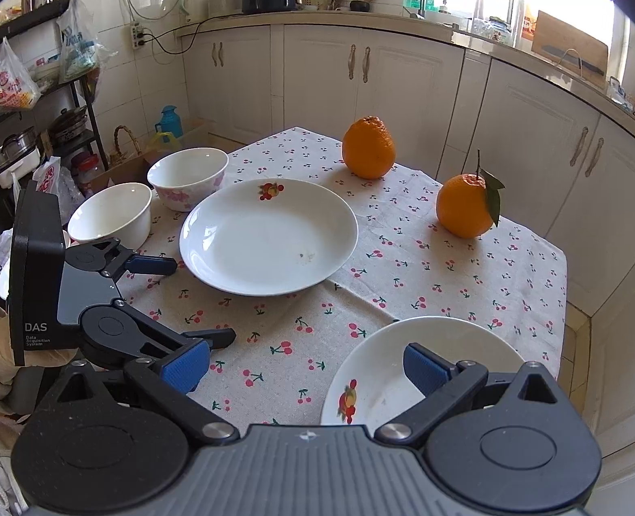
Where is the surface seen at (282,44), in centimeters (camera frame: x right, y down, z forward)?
(-14.0, -92.4, 105.9)

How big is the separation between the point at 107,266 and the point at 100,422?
208mm

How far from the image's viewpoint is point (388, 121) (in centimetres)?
101.7

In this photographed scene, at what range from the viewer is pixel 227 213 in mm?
344

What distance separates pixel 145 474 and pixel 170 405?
0.024 metres

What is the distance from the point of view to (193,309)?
260 mm

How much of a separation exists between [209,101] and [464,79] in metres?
1.410

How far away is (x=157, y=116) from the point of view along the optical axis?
153.8 cm

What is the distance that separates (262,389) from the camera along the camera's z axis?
0.695ft

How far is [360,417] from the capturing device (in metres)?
0.192

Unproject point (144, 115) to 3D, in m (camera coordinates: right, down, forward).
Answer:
(-1.035, -0.880, 1.466)

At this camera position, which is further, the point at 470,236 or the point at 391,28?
the point at 391,28

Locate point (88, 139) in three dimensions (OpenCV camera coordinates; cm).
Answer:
(-105.1, -57.0, 102.3)

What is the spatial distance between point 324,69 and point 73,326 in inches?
47.75

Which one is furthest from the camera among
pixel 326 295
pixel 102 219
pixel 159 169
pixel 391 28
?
pixel 391 28

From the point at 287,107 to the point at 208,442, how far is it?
4.649ft

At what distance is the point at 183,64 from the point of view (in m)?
1.465

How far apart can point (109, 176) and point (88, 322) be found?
3.422ft

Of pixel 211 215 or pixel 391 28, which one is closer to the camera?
pixel 211 215

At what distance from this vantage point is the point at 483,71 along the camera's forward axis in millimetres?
693

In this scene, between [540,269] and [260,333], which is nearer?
[260,333]

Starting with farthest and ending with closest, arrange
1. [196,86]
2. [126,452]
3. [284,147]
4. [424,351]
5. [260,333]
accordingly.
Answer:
1. [196,86]
2. [284,147]
3. [260,333]
4. [424,351]
5. [126,452]

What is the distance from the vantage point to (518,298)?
0.949 feet
